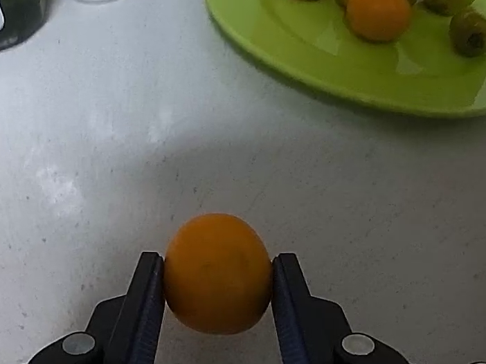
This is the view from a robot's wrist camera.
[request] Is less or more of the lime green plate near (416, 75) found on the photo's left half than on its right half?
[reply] less
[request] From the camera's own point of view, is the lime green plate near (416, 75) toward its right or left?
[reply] right
